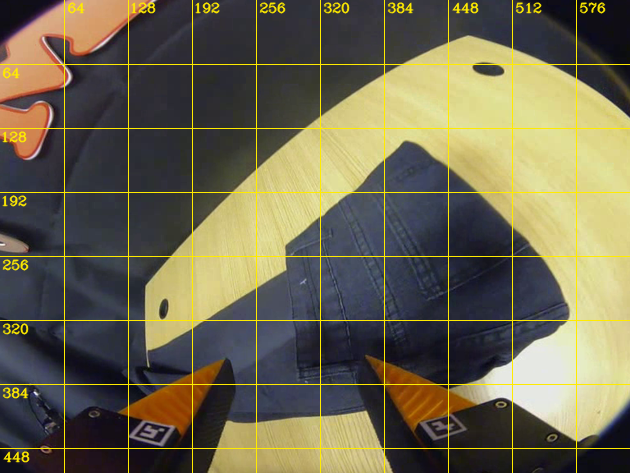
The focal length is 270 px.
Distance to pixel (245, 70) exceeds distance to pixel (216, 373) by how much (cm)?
Depth difference is 17.5 cm.
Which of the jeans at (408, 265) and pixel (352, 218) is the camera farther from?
Pixel (352, 218), by depth.
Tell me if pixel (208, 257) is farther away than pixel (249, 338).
Yep
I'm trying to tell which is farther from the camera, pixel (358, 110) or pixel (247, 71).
Probably pixel (358, 110).
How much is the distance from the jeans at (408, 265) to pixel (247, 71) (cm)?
Straight line: 34.3 cm.
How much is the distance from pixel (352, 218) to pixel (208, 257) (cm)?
About 33.7 cm, straight-line.
